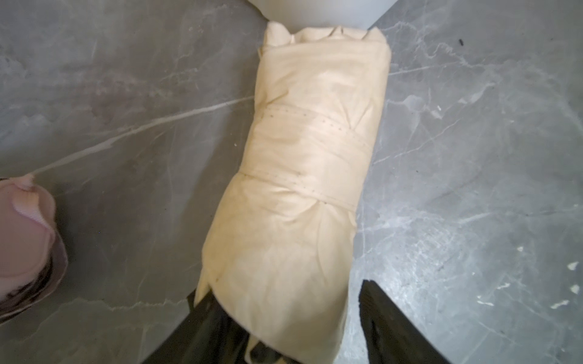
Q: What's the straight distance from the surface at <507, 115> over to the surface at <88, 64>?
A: approximately 0.295 metres
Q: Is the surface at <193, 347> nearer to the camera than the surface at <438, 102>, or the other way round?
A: the surface at <193, 347>
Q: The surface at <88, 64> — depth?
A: approximately 0.149 metres
